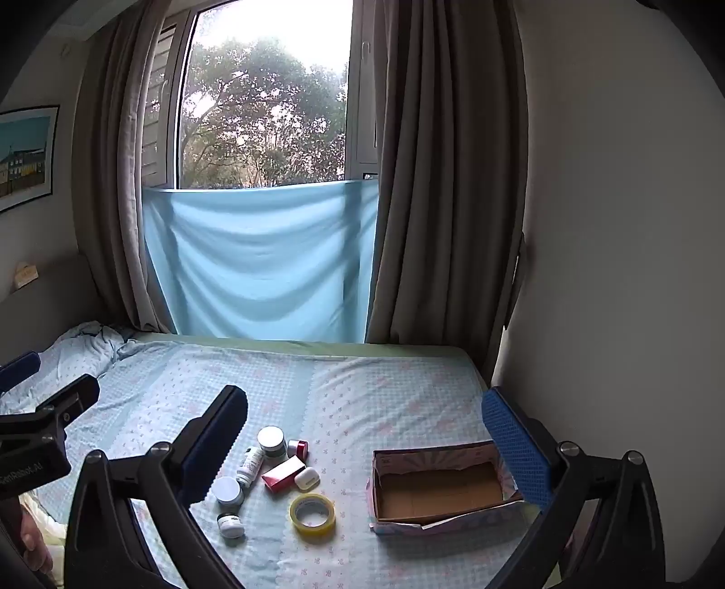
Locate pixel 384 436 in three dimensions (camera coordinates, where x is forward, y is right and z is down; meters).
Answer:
(0.684, 0.059, 0.342)

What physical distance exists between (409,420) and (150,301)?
1.23 metres

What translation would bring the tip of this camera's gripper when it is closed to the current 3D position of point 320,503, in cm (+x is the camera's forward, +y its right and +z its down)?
(36.1, -9.4, 38.9)

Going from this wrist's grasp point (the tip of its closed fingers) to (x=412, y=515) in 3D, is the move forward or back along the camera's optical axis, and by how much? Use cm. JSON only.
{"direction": "forward", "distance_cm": 33.8}

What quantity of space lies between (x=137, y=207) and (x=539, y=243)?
5.249 ft

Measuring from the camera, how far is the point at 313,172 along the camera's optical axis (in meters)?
1.05

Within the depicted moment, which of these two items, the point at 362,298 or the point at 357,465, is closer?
the point at 357,465

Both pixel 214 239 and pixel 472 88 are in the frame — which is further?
pixel 214 239

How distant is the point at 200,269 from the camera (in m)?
1.16

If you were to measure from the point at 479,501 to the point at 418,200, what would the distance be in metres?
0.88

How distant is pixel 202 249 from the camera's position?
44.24 inches

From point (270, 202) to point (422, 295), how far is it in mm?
736

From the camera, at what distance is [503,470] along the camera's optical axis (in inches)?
19.75

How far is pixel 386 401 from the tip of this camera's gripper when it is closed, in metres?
0.72

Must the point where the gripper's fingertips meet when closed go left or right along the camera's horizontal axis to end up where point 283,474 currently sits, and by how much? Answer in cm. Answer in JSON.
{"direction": "left", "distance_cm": 18.2}

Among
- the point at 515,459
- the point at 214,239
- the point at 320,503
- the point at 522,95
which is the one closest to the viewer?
the point at 515,459

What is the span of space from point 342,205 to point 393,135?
0.39m

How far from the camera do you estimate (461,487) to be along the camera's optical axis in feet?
1.70

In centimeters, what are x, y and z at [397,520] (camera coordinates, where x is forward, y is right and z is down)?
(38.9, 6.3, 38.2)

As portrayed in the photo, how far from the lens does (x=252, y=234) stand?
111.1cm

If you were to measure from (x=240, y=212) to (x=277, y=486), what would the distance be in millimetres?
1048

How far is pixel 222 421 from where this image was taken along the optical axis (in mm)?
85

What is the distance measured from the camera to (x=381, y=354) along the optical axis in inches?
39.88

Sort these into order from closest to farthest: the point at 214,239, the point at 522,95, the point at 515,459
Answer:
1. the point at 515,459
2. the point at 522,95
3. the point at 214,239

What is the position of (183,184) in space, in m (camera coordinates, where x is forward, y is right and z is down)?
(1.036, -0.868, -0.599)

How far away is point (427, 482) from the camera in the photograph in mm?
543

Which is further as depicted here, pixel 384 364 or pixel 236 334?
pixel 236 334
